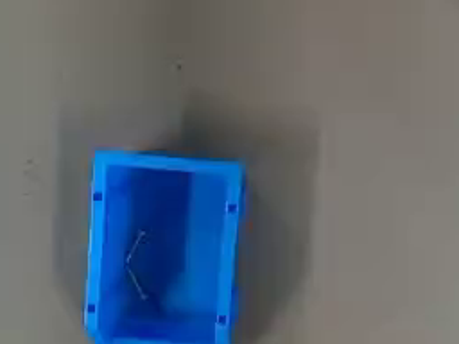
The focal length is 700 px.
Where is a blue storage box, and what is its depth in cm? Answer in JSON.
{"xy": [164, 212], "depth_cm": 60.5}
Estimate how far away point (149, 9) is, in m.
0.587
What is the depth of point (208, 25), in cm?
58.9
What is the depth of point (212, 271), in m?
0.610
